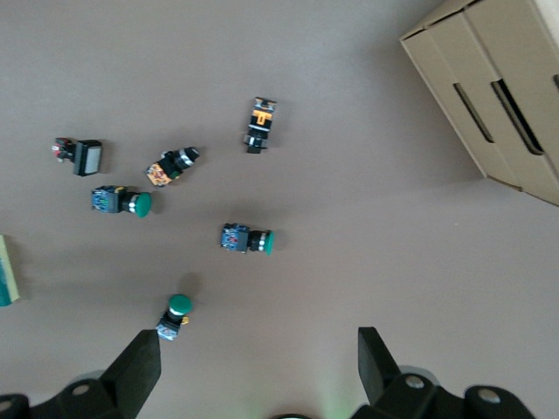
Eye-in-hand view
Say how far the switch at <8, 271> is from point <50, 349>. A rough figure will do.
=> 7 in
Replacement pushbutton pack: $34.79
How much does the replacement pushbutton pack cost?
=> $34.79
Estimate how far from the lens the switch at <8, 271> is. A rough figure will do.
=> 22 in
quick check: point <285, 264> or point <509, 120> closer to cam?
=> point <509, 120>
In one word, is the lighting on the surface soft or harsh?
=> Soft
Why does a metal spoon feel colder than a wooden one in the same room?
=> Metal conducts heat away from your hand faster than wood does.
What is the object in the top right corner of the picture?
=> A beige cabinet-like box with dark slots
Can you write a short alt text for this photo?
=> Small switches and buttons lie scattered on a pale surface beside a beige cabinet-like object, with black gripper jaws at the bottom.
